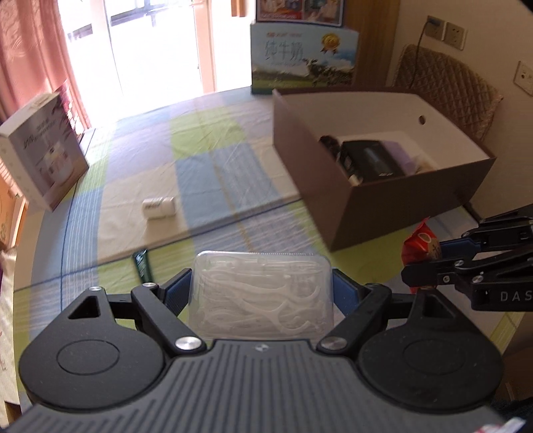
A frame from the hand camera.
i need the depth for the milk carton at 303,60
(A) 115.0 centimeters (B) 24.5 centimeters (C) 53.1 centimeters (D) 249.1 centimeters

C

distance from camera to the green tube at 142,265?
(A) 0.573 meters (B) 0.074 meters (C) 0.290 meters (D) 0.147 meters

C

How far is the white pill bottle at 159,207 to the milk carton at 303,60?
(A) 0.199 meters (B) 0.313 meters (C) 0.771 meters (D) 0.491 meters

D

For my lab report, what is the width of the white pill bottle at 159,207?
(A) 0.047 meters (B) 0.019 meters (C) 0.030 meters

C

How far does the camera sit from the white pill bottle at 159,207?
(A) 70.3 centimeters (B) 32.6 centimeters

B

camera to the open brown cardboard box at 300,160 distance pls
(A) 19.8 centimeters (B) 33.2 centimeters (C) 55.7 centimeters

B

